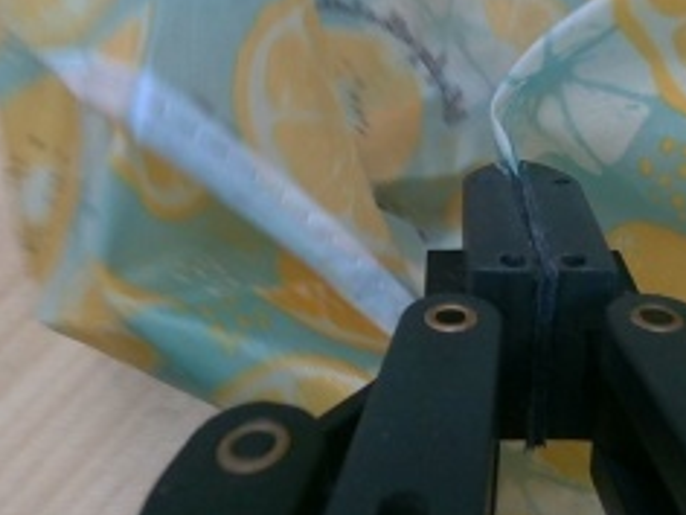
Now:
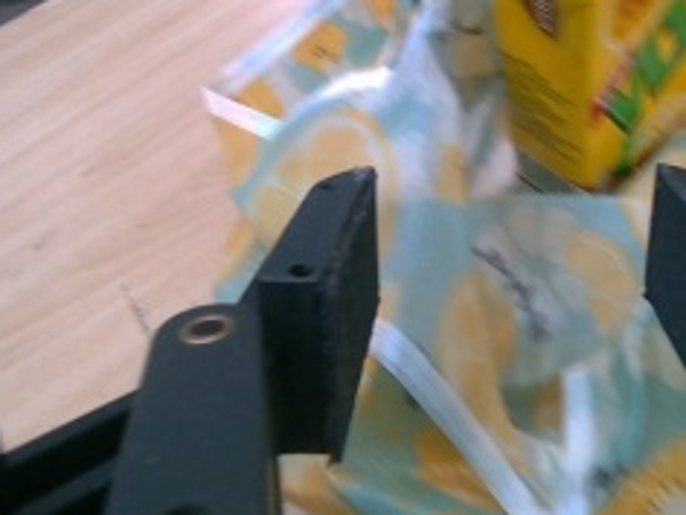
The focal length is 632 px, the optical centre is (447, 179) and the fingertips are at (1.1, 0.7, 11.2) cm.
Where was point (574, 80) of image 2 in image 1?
out of view
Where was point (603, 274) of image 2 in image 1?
[533, 34]
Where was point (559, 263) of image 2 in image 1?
[477, 23]
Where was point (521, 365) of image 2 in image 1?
[429, 152]
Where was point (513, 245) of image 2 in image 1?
[417, 6]
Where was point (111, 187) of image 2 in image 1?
out of view
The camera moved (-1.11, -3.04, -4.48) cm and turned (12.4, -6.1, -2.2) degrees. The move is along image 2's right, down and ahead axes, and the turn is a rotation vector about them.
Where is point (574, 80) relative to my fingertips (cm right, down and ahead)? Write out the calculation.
In image 1: out of view, so can't triangulate
Depth by eye ≈ 18.9 cm
Right of the camera = (x - centre x) * depth / focal length = (574 - 447) * 18.9 / 632 = 3.8 cm
Down from the camera = (y - centre y) * depth / focal length = (80 - 179) * 18.9 / 632 = -3.0 cm
Offset = (right, down, depth) - fingertips = (3.8, -3.0, 18.9) - (1.1, 0.7, 11.2) = (2.7, -3.7, 7.7) cm
Would the fingertips close on that exact spot? no
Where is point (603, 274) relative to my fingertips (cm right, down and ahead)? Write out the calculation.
In image 1: (533, 34)
Lens distortion: small
Corrected for the turn = (533, 34) rotated by (-12.4, 6.1, 2.2) degrees = (603, 176)
Parallax in y = 176 - 274 = -98 px
Pixels from centre = 176 - 179 = -3 px
Depth = (focal length * move down - pixels from centre * move ahead) / parallax = (632 * (-3.04) - (-3) * (-4.48)) / (-98) = (-1921.28 - 13.44) / (-98) = -1934.72 / (-98) = 19.7 cm
Right of the camera = (x - centre x) * depth / focal length = (603 - 447) * 19.7 / 632 = 4.9 cm
Down from the camera = (y - centre y) * depth / focal length = (274 - 179) * 19.7 / 632 = 3.0 cm
Offset = (right, down, depth) - fingertips = (4.9, 3.0, 19.7) - (1.1, 0.7, 11.2) = (3.8, 2.3, 8.5) cm
Would the fingertips close on that exact spot? no
